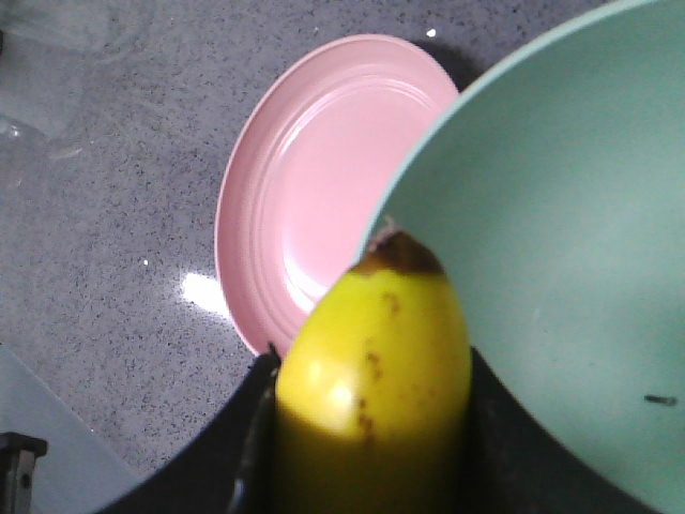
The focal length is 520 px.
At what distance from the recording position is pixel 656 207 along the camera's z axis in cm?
18.8

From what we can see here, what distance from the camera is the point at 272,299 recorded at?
0.345 meters

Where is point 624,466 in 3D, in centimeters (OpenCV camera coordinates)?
(10.0, 8.0, 19.1)

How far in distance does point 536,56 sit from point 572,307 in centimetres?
10.1

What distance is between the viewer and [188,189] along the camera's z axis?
1.457ft

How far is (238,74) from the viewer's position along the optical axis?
0.429 meters

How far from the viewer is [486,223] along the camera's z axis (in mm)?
199

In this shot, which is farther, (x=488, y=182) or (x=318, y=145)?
(x=318, y=145)

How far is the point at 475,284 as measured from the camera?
210mm

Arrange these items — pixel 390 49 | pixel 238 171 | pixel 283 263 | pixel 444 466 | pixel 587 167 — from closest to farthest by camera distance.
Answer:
pixel 444 466 < pixel 587 167 < pixel 390 49 < pixel 283 263 < pixel 238 171

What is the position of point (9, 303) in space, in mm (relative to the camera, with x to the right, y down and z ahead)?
(-425, 72, 665)

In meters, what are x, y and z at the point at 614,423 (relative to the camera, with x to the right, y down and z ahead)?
(0.100, 0.066, 0.196)

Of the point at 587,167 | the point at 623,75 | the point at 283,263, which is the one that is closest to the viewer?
the point at 623,75

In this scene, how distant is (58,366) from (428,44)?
475mm

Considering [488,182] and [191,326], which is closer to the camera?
[488,182]

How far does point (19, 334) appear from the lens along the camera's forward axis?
62.0 centimetres

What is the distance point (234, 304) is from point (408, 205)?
202mm

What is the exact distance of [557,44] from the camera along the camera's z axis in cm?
15.0

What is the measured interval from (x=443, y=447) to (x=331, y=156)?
0.891 ft

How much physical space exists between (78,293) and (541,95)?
51.0cm

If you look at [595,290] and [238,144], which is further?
[238,144]

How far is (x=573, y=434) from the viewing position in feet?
0.659

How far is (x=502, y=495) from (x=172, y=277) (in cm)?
40.0
